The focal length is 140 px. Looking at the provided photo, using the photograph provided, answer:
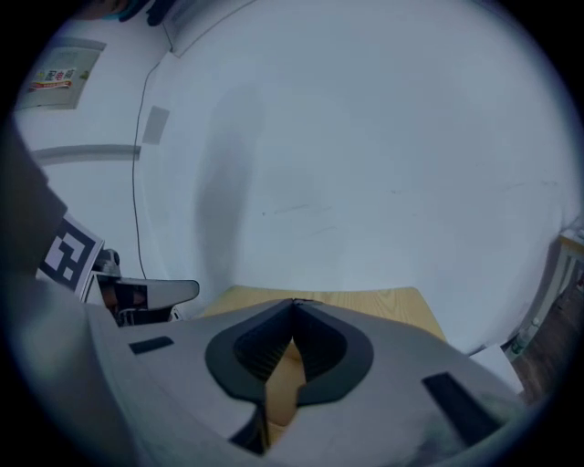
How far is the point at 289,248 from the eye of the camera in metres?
0.369

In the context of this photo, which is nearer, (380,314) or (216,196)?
(380,314)

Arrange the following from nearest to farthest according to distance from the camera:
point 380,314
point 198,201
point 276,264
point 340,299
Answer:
1. point 380,314
2. point 340,299
3. point 276,264
4. point 198,201

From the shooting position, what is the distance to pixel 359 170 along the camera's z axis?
0.266 m

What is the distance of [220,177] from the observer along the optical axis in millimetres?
390

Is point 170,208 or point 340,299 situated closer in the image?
point 340,299

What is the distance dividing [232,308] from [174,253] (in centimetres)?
52.7

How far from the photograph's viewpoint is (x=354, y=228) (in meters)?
0.301

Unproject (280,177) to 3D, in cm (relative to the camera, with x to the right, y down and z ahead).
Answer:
(-3.1, -13.6, 32.9)

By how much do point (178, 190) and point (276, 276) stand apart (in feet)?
1.807

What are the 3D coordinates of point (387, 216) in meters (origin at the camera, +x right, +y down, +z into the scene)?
(0.209, -0.034, 0.269)

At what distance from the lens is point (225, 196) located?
400mm

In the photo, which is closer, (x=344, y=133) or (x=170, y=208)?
(x=344, y=133)

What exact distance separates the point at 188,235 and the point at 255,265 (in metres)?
0.360

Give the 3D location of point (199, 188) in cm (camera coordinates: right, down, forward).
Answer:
(-34.0, -15.8, 43.3)

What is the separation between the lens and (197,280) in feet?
1.898

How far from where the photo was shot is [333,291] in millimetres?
357

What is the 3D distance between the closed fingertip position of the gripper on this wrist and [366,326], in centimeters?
6.6

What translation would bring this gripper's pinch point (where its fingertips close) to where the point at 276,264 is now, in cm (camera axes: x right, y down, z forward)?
(-4.3, 4.2, 29.0)

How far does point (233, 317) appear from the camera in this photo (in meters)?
0.071

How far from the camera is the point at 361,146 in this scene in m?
0.251

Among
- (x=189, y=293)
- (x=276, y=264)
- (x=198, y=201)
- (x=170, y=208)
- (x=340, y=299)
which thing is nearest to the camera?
(x=189, y=293)

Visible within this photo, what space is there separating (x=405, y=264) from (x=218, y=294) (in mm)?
693

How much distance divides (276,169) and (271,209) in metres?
0.104

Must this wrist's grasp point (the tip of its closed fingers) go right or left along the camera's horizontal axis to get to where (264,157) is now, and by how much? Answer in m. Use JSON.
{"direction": "left", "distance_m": 0.068}

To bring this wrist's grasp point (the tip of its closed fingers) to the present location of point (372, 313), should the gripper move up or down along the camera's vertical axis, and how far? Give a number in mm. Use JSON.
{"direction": "down", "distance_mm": 127}

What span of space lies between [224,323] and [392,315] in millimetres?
326
